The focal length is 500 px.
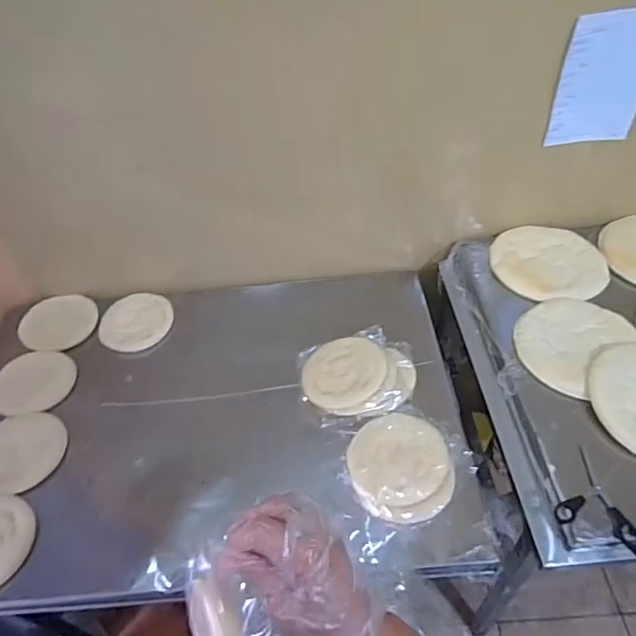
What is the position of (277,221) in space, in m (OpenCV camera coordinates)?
(-0.084, -0.196, 1.013)

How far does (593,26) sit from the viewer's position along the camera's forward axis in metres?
0.757

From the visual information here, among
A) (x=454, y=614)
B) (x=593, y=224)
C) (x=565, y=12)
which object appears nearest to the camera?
(x=565, y=12)

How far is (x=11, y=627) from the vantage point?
1.177 metres

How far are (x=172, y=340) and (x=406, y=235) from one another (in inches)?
21.39

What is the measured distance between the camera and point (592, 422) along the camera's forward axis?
72.3 centimetres

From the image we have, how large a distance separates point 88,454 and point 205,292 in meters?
0.395

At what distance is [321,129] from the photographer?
0.866 meters

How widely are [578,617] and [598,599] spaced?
0.068 metres

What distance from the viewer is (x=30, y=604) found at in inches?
30.34

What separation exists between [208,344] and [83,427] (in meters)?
0.303

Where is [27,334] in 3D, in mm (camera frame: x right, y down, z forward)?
(-611, 35, 1048)

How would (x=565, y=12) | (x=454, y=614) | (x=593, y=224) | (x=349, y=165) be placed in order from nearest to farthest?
(x=565, y=12), (x=349, y=165), (x=593, y=224), (x=454, y=614)

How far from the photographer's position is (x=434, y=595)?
1.239m

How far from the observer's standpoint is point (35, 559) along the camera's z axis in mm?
774

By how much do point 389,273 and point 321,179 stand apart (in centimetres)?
29.2

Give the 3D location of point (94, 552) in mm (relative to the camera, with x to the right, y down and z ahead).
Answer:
(-356, 373, 792)

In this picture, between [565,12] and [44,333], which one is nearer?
[565,12]

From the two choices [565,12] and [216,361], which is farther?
[216,361]

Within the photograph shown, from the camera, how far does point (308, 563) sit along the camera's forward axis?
34.6 centimetres

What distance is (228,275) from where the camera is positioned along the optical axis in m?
1.081

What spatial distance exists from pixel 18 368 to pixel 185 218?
0.441 meters

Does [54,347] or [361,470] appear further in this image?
[54,347]
